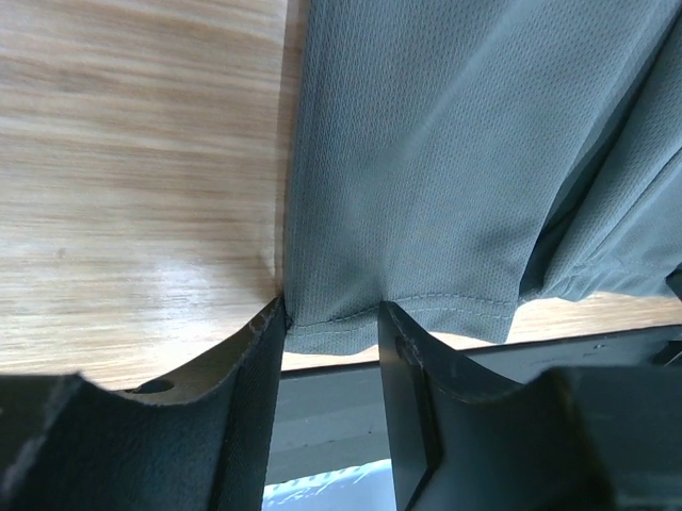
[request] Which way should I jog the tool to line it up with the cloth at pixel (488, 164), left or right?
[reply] right
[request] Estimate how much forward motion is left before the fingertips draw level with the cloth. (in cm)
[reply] 2.4
